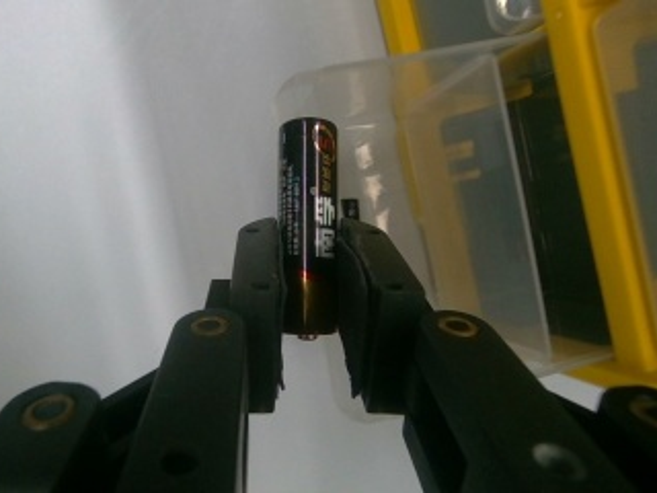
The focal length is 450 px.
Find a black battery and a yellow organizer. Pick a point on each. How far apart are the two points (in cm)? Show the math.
Black battery: at (306, 218), depth: about 10.4 cm
Yellow organizer: at (600, 206), depth: about 14.8 cm
Difference across the image: about 10.2 cm
Depth difference = 14.8 - 10.4 = 4.4 cm
Total distance = sqrt(difference across the image^2 + depth difference^2) = sqrt(10.2^2 + 4.4^2) = 11.1 cm
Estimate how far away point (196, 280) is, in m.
0.237
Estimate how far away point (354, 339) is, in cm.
8.7
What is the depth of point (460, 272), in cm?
22.7
